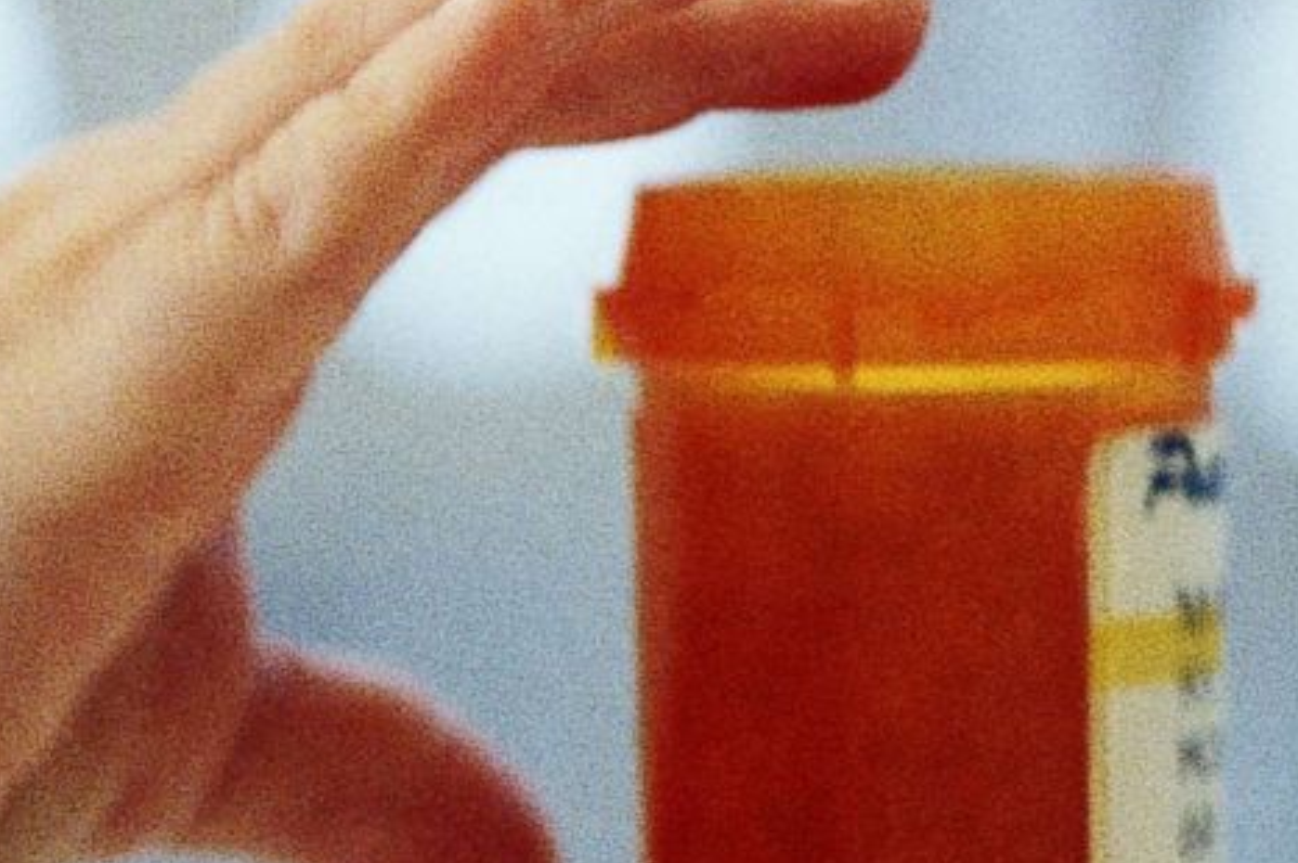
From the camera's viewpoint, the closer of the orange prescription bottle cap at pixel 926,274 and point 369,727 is the orange prescription bottle cap at pixel 926,274.
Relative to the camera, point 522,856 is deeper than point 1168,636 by 0.052 m.
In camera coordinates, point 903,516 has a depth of 0.281 m.
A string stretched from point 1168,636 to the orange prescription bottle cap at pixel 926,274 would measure 0.027 m.
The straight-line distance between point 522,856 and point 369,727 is 0.015 m.
